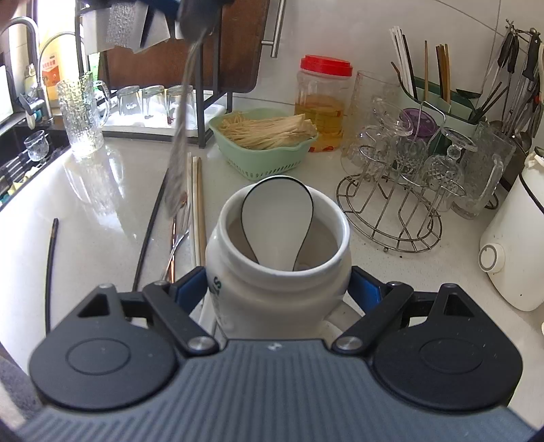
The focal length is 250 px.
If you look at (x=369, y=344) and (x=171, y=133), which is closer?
(x=369, y=344)

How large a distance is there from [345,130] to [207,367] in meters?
0.46

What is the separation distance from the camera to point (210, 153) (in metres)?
0.41

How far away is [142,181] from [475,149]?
1.547ft

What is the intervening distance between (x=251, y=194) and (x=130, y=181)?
0.31 metres

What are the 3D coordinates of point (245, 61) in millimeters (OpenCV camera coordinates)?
(-53, -269, 397)

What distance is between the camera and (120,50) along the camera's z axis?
38.5cm

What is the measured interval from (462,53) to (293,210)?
1.738ft

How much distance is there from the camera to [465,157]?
0.879ft

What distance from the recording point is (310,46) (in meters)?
0.41

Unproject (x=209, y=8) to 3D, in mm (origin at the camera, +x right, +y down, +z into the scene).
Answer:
(-42, -128, 118)

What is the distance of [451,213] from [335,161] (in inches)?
8.91

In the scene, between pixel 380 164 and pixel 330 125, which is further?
pixel 330 125

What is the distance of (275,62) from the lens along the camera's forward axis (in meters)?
0.45

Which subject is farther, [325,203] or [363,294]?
[325,203]

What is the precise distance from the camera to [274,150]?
310 mm

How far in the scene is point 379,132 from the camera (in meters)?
0.30

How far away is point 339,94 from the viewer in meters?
0.39

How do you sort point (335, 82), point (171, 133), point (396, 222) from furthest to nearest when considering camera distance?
point (171, 133) > point (335, 82) > point (396, 222)

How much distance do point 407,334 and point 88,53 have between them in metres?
0.60

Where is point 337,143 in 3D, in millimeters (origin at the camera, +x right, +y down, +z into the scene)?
(117, -126, 455)

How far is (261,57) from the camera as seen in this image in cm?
43.5

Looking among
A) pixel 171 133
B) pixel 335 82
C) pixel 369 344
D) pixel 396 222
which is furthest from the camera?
pixel 171 133
